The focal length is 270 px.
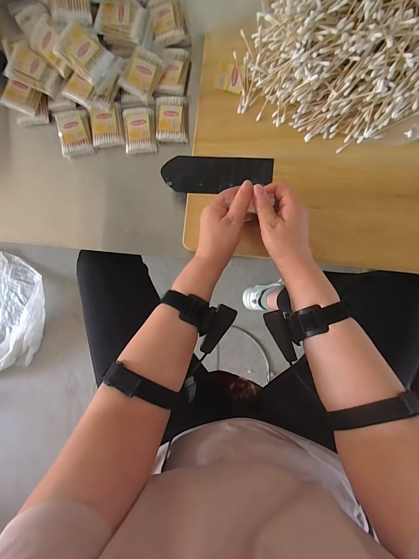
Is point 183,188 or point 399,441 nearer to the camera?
point 399,441

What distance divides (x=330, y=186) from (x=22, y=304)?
104.9 cm

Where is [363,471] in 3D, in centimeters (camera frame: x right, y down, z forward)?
(15.7, 19.6, 27.5)

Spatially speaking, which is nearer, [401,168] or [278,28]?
[278,28]

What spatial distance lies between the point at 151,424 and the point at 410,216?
0.48m

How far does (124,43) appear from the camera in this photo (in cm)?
46.3

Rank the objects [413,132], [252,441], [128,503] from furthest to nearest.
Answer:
[413,132] → [252,441] → [128,503]

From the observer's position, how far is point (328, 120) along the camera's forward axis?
420mm

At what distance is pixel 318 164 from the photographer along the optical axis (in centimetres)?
43.4

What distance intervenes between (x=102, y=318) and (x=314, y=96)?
505 mm

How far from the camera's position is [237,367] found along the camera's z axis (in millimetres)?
943

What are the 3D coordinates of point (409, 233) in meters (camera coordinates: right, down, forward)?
(0.319, -0.074, 0.429)

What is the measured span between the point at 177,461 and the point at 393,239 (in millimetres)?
458

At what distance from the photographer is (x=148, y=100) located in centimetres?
47.4

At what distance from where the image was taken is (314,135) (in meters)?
0.43

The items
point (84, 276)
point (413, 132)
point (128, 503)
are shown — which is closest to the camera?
point (128, 503)

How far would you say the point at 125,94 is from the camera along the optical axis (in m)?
0.48

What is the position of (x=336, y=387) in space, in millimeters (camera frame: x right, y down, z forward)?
(147, 125, 313)

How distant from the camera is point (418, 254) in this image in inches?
17.10

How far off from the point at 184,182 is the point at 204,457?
399mm

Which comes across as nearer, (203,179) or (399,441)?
(399,441)

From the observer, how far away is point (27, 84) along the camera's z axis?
0.46 meters

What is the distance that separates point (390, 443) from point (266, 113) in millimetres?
465
